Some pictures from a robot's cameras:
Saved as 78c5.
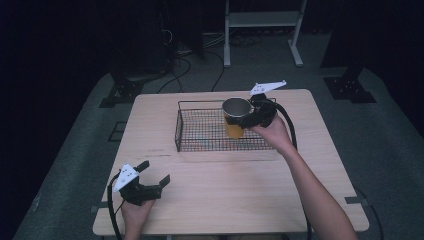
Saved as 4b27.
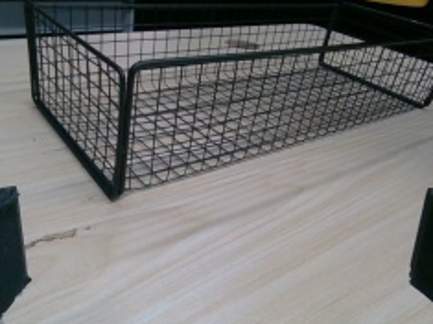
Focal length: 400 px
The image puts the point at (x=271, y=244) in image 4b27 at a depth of 8.6 in.
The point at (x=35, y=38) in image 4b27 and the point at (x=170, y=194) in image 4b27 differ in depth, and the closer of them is the point at (x=170, y=194) in image 4b27.
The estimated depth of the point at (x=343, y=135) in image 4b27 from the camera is 13.9 in.
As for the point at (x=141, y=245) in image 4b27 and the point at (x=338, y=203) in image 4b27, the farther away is the point at (x=338, y=203) in image 4b27.
